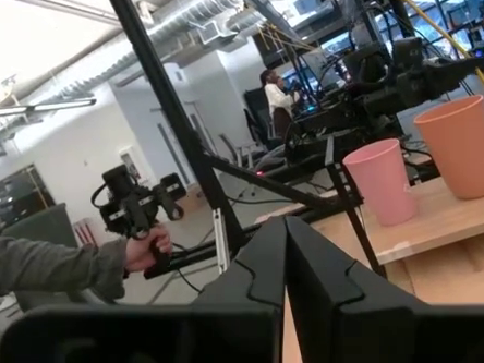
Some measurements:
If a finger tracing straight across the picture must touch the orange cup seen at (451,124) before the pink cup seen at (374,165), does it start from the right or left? right
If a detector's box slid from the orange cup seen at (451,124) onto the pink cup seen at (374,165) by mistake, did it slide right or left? left
